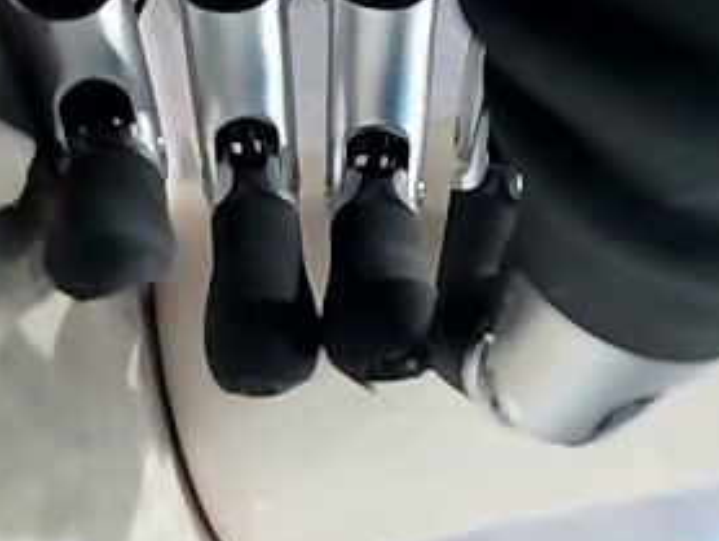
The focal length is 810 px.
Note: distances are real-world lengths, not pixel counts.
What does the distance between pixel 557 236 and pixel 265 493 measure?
11.4 cm

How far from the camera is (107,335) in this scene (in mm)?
137

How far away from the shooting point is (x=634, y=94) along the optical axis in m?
0.059

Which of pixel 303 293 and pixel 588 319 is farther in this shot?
pixel 303 293

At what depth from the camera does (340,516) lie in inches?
6.80

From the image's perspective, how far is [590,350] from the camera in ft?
0.297

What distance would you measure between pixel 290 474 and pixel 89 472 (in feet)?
0.195

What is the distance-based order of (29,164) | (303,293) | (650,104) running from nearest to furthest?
(650,104)
(29,164)
(303,293)

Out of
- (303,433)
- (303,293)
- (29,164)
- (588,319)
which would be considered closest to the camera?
(588,319)

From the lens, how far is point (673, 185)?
6.3cm

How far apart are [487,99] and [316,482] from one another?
11.6 cm

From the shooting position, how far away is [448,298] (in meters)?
0.130

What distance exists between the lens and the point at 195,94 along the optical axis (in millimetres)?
130

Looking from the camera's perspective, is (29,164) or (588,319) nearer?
(588,319)

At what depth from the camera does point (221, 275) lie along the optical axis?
0.136 meters

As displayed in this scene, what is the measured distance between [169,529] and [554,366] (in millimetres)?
88

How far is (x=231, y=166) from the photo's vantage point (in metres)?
0.139

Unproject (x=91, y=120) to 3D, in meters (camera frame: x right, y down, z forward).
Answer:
(-0.037, -0.021, 0.109)

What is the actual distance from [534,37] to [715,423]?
134 mm

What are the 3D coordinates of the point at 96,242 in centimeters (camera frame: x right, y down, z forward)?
(-3.4, -0.4, 10.1)

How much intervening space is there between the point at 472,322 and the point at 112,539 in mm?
65

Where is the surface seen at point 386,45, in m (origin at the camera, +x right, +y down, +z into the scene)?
(0.004, -0.033, 0.118)
